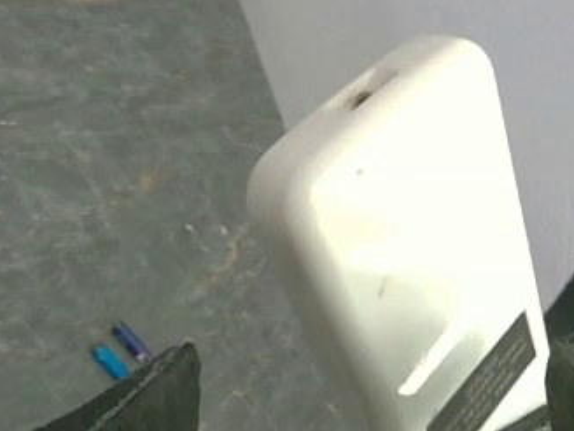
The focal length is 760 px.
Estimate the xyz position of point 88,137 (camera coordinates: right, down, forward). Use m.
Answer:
(-0.157, -0.062, 0.638)

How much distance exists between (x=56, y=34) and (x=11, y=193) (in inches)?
6.66

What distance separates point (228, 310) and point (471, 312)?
0.560 metres

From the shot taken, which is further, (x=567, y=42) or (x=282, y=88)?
(x=282, y=88)

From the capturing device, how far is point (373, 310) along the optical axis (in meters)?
0.125

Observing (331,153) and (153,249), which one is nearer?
(331,153)

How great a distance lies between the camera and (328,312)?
0.121 metres

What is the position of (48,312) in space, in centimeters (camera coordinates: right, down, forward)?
(-16.1, 6.7, 53.6)

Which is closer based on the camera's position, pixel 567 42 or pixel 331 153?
pixel 331 153

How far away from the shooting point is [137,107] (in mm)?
702

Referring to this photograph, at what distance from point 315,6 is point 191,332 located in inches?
19.66

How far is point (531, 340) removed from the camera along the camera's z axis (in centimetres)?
16.4

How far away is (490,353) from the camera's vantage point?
154 mm

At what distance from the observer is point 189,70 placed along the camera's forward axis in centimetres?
79.7

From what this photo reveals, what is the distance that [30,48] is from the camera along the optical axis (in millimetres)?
625

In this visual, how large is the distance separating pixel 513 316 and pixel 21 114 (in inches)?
19.90

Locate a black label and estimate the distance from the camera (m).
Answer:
(483,391), 0.156 m

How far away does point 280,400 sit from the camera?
701 millimetres
